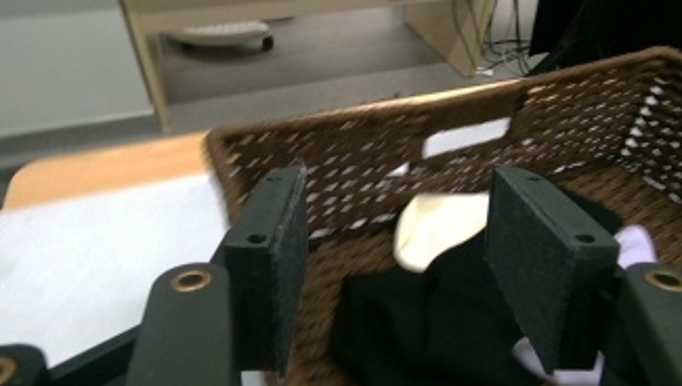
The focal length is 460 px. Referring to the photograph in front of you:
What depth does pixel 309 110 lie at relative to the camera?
5.258ft

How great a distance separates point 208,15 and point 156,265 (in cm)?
119.8

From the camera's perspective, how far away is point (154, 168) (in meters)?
0.45

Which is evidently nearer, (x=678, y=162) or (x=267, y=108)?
(x=678, y=162)

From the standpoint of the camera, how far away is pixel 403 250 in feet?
1.09

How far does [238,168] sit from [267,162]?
0.062 ft

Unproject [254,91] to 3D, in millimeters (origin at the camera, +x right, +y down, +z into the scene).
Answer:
(-321, -381, 1692)

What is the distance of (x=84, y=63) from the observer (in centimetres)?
130.5

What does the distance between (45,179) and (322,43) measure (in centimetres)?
170.9

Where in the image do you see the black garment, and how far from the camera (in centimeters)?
(420, 334), 27.1 centimeters

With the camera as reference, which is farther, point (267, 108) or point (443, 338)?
point (267, 108)

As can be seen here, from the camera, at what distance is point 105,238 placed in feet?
1.21

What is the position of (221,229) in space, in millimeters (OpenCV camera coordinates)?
(-98, 30, 378)

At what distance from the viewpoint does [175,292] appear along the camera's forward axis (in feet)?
0.21

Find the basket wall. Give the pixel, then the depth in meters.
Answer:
[578, 114], 0.374 meters

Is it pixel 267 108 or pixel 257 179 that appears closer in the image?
pixel 257 179

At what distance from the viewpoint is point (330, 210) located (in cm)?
34.0

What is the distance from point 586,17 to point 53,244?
1.59 m

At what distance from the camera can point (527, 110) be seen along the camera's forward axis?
0.35 metres
